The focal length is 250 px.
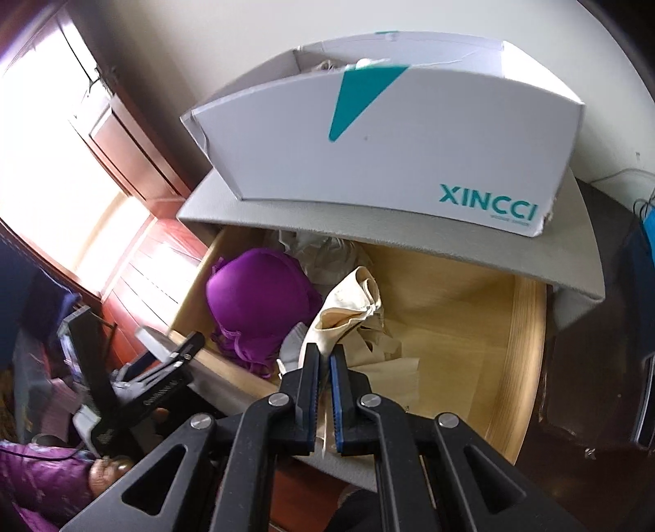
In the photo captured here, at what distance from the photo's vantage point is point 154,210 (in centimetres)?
144.7

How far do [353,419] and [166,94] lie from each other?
112.0 cm

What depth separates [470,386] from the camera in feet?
0.812

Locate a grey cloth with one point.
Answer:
(293, 343)

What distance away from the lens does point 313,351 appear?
0.112 m

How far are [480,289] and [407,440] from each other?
30.2cm

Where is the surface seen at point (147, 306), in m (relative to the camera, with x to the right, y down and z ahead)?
(-0.970, 0.133, 1.155)

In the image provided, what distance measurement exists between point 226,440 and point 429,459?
6.4cm

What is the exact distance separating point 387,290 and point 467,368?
0.501 feet

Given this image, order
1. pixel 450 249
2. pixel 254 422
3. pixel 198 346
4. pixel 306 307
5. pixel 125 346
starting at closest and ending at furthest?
pixel 254 422
pixel 450 249
pixel 198 346
pixel 306 307
pixel 125 346

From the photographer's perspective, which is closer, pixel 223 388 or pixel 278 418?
pixel 278 418

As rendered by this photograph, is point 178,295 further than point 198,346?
Yes

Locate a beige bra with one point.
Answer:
(348, 315)

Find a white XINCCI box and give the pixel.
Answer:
(389, 143)

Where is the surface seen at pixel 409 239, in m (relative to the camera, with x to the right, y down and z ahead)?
(0.069, -0.034, 0.192)

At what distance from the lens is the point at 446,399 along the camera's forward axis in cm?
25.2

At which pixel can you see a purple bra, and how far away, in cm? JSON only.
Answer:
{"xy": [257, 290], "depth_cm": 30.6}

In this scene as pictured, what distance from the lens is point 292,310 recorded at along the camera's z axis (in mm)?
318

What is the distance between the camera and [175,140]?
0.867m

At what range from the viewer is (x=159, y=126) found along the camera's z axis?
2.617 ft

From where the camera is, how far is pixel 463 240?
174 mm
